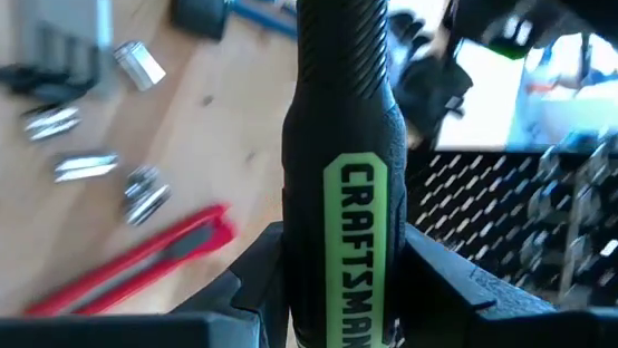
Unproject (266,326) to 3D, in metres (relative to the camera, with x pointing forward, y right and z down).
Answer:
(0.068, -0.008, 0.029)

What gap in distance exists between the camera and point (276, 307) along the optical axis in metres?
0.075

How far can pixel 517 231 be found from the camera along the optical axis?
1.142 ft

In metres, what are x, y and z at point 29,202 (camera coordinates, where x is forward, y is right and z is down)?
(0.195, -0.153, 0.016)

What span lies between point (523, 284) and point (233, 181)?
27.6 cm

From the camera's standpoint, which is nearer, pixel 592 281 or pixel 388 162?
pixel 388 162

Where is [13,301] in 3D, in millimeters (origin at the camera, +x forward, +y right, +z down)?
(194, -161, 69)

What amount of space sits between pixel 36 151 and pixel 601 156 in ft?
1.381

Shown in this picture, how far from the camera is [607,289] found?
29.4cm

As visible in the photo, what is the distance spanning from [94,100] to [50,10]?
5.1 cm

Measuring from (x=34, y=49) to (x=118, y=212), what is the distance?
0.335 feet

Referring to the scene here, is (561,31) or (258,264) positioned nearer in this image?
(258,264)

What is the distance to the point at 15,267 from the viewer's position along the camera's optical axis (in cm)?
19.3

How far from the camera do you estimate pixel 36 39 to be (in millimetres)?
184

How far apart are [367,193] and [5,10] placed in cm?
21.4

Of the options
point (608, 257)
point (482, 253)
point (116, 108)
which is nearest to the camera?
point (116, 108)

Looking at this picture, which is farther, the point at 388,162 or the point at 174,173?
the point at 174,173

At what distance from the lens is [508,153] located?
0.383 m

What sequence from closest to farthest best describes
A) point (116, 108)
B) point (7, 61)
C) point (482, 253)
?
1. point (7, 61)
2. point (116, 108)
3. point (482, 253)

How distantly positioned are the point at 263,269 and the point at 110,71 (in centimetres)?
19.7

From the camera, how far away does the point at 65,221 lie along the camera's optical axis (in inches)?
8.23

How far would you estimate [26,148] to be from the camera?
0.192m

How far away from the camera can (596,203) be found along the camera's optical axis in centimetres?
30.9
